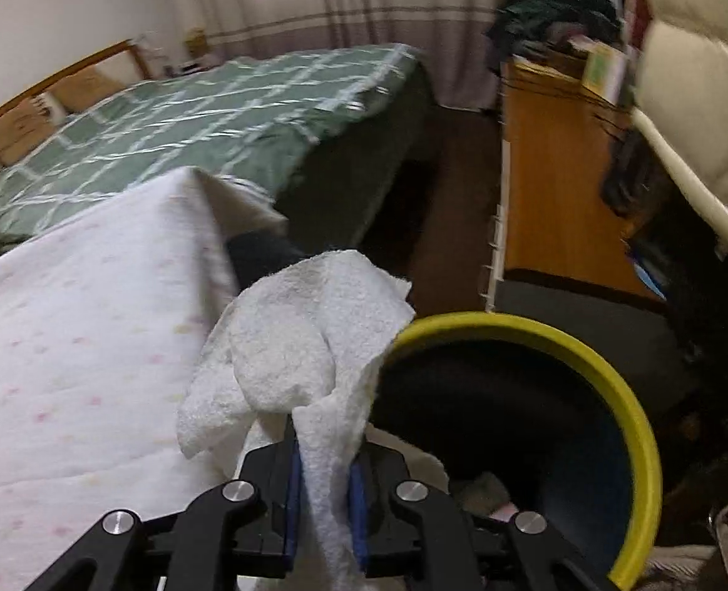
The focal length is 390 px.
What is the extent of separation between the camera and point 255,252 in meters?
0.46

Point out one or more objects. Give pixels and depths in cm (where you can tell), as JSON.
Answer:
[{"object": "crumpled paper towel", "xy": [305, 346]}, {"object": "yellow-rimmed bin", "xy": [637, 414], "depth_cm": 20.0}]

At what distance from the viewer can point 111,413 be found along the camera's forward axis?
0.597ft

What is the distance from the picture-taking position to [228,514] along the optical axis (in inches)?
2.53

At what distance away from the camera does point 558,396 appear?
0.26m

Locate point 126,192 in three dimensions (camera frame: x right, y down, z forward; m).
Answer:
(-0.246, -0.114, 0.339)

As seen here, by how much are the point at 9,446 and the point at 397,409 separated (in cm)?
29.4

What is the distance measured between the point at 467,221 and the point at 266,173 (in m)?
1.07

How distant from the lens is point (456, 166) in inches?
77.56

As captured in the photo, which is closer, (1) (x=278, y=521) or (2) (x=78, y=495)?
(1) (x=278, y=521)

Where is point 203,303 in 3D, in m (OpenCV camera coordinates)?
(-0.109, 0.004, 0.247)

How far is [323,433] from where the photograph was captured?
9.6 cm

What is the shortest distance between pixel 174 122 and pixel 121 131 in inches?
16.67

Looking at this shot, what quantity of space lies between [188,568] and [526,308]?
0.53 m

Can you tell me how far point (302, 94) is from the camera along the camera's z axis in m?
1.17

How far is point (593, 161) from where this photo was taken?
70.6 centimetres

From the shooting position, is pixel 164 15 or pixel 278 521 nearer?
pixel 278 521

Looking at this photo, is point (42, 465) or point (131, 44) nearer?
point (42, 465)
